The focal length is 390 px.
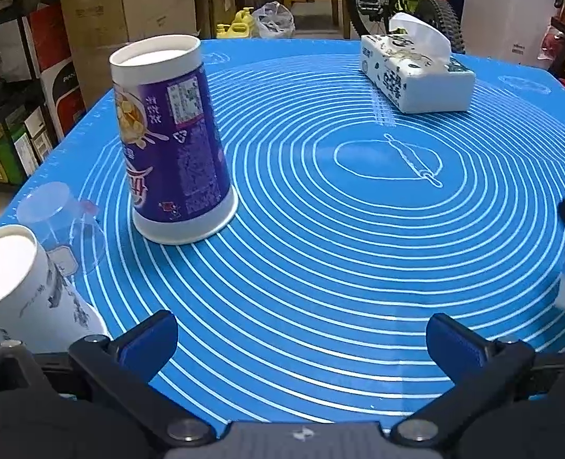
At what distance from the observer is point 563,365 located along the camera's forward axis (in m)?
0.07

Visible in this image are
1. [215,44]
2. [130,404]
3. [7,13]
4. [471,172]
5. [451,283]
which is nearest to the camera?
[130,404]

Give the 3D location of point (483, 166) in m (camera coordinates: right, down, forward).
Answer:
(0.181, -0.056, 0.317)

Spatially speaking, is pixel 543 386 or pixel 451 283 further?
pixel 451 283

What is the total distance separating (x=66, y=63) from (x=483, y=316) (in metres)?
1.24

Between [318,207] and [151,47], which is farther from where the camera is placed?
[318,207]

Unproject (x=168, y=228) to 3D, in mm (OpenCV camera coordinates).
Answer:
(-75, 0, 251)

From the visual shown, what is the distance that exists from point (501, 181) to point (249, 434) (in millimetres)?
321

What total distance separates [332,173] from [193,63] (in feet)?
0.50

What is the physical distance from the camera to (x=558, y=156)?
332 mm

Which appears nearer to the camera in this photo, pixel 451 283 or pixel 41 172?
pixel 451 283

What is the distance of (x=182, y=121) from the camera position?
21.2cm

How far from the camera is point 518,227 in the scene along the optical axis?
0.859ft

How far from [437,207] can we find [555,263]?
0.10m

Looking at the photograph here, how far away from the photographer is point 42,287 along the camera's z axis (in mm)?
151

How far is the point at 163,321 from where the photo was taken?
0.413 feet

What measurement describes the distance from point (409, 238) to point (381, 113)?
7.18 inches

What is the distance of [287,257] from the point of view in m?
0.25

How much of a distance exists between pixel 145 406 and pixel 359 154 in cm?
29.7

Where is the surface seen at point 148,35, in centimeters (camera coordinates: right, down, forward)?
(-38.4, -54.2, 96.5)

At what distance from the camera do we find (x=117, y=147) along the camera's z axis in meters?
0.35

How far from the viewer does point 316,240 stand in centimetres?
25.9

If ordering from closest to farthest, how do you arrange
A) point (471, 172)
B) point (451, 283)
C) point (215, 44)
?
1. point (451, 283)
2. point (471, 172)
3. point (215, 44)
